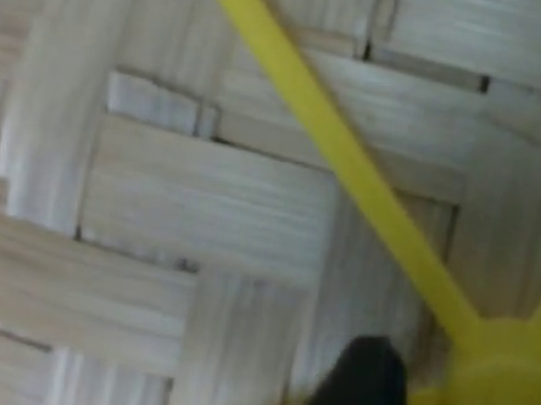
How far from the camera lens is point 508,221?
124mm

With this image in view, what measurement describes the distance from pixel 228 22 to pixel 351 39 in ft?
0.047

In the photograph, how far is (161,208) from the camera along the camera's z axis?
13.2 cm

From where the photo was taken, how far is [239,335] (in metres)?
0.131

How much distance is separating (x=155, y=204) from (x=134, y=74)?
0.050 ft

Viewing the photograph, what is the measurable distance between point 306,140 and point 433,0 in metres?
0.022

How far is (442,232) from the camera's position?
12.7 cm

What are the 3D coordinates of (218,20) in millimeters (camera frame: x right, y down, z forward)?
(-6, -21, 130)

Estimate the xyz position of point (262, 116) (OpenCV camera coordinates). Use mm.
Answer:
(-1, -10, 129)

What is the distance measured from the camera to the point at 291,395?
13.0cm

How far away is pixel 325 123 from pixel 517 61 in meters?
0.023

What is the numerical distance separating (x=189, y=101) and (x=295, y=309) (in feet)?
0.089

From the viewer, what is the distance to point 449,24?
0.406ft

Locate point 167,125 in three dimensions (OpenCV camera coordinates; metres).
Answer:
(-0.012, -0.009, 0.131)

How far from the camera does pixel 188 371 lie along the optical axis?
0.133 meters

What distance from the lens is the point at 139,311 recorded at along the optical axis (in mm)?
133

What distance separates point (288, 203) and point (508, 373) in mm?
32

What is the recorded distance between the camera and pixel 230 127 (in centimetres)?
13.0
